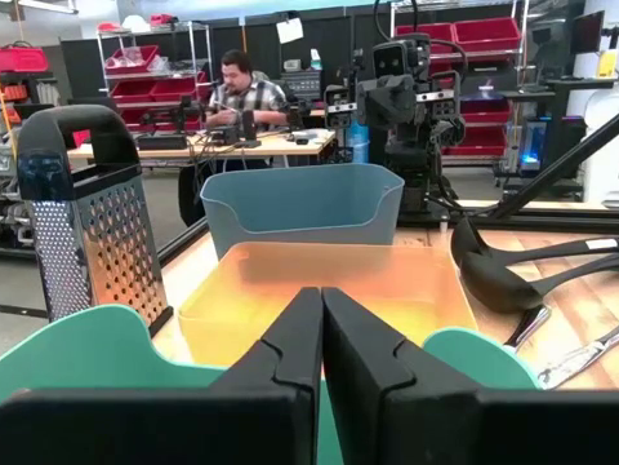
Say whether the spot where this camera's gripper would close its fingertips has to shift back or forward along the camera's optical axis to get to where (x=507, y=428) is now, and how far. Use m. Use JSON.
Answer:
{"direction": "back", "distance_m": 0.074}

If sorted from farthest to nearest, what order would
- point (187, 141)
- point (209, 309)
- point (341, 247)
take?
point (187, 141), point (341, 247), point (209, 309)

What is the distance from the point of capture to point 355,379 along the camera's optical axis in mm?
70

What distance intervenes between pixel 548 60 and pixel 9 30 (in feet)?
16.330

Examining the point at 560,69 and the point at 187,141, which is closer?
the point at 187,141

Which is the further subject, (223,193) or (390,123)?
(223,193)

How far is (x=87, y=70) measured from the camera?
3.877 m

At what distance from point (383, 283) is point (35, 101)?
2855 millimetres

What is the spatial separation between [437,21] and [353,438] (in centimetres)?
428.0

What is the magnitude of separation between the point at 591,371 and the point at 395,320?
18.0 cm

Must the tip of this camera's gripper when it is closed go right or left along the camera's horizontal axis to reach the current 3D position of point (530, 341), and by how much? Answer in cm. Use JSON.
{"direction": "right", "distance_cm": 21.8}

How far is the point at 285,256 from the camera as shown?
0.526m

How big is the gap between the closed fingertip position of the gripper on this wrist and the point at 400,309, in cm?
40.2

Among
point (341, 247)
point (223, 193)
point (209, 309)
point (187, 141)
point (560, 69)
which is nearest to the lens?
point (209, 309)

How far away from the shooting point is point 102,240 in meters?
0.369

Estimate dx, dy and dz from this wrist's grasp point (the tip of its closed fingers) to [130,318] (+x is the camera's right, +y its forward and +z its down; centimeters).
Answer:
(-7.6, 5.5, 1.5)

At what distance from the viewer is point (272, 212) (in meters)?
0.682

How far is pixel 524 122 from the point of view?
3.627 metres

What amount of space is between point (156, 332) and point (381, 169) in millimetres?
405

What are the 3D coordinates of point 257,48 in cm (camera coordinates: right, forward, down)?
(-48.7, 382.8, -169.5)

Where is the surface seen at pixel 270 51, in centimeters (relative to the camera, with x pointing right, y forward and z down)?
(-36.6, 381.3, -166.1)

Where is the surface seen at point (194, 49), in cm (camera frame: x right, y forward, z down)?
(-111.2, 394.0, -175.2)

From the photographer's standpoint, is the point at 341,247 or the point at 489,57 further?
the point at 489,57

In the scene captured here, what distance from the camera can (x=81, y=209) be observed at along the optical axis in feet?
1.124

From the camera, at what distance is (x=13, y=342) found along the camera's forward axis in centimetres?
190.4

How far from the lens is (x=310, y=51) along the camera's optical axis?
3757mm

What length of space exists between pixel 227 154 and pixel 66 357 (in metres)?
2.026
